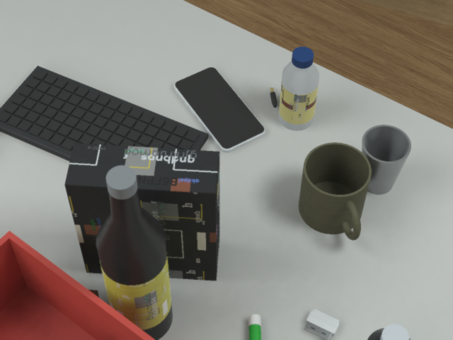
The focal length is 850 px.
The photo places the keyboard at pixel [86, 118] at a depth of 1263 mm.
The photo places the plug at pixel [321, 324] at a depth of 1074 mm.
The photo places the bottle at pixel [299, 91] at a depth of 1203 mm.
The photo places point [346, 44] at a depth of 2394 mm.
